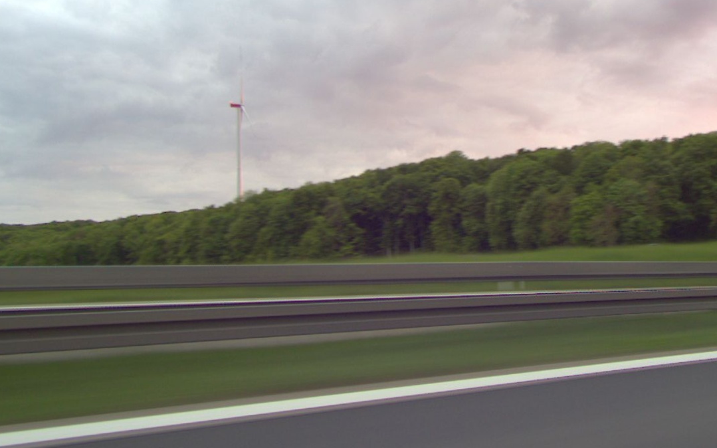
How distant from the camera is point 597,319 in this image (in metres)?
9.26

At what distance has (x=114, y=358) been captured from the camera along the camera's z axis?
759cm

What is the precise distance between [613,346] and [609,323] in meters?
1.42

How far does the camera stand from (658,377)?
674cm

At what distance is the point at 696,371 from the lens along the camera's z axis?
707 cm

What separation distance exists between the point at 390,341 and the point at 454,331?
39.7 inches

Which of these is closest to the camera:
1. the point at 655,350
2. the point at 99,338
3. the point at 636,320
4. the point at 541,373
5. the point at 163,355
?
the point at 99,338

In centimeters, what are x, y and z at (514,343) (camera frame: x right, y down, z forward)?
(203, 149, 829)

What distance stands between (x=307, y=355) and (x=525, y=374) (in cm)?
240

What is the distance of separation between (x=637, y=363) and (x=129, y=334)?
5.61 metres

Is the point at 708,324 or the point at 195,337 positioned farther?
the point at 708,324

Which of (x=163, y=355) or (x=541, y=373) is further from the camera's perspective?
(x=163, y=355)

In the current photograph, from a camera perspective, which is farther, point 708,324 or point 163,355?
point 708,324

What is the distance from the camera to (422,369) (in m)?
6.99

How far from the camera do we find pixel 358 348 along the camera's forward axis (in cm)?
795

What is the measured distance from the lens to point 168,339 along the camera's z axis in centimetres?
621

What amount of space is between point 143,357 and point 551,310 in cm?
494

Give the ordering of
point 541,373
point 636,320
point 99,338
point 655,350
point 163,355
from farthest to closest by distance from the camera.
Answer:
1. point 636,320
2. point 655,350
3. point 163,355
4. point 541,373
5. point 99,338

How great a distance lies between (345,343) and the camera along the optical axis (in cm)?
849

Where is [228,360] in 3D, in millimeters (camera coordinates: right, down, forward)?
(-1402, 1438, 7273)

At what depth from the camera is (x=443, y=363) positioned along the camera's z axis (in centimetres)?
714

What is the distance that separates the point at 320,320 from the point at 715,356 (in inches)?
203

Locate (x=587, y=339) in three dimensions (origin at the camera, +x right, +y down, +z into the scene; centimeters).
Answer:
(308, 149, 853)
